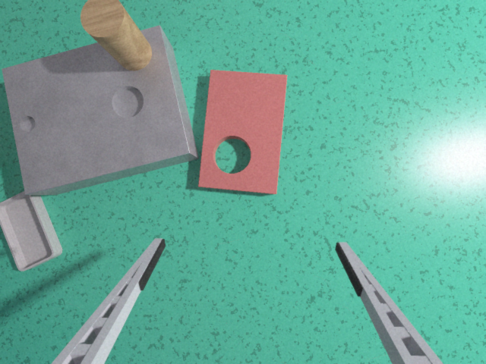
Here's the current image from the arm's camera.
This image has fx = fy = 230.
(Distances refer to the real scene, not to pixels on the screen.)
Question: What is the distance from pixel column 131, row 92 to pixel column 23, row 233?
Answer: Approximately 24.0 centimetres

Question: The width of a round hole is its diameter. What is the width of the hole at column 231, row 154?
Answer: Approximately 4.8 centimetres

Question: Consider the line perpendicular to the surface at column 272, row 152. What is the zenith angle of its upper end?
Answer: Approximately 0 degrees

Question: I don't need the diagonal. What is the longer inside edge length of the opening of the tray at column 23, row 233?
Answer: Approximately 8.9 centimetres

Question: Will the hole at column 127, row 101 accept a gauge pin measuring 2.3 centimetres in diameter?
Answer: Yes

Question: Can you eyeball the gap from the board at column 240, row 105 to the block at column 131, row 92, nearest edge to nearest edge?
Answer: Approximately 0.6 centimetres

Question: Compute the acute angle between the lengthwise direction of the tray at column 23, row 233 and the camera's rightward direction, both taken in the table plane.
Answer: Approximately 65 degrees

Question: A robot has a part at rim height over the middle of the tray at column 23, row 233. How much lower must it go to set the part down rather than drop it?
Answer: Approximately 1.1 centimetres

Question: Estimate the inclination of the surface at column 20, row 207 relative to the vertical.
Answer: Approximately 90 degrees

